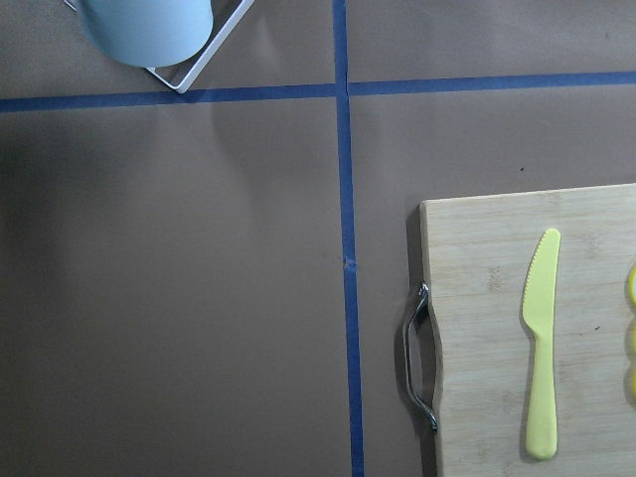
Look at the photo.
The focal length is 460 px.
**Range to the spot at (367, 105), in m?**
Roughly 0.360 m from the viewpoint.

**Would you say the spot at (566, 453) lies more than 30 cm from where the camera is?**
Yes

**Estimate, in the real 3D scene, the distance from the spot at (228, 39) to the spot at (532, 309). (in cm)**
Roughly 31.2 cm.

